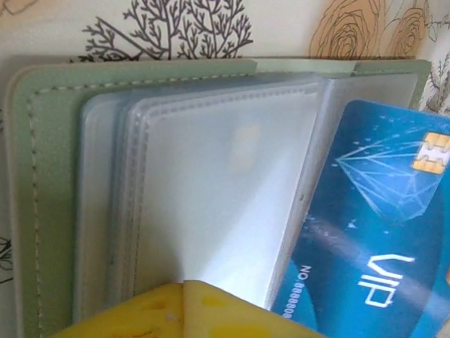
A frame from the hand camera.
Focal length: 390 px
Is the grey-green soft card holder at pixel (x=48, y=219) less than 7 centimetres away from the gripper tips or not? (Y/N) Y.
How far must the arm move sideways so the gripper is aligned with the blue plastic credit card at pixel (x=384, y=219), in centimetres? 6.0 centimetres right.
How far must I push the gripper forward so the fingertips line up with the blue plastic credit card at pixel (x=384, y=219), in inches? 1.1 inches.
